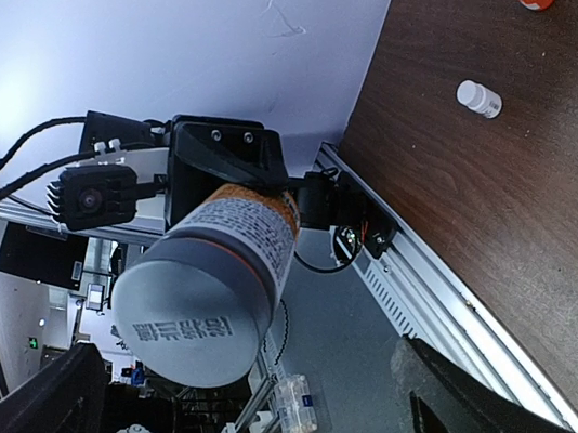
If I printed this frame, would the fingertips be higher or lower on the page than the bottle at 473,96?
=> Lower.
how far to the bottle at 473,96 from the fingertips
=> Approx. 39.6 centimetres.
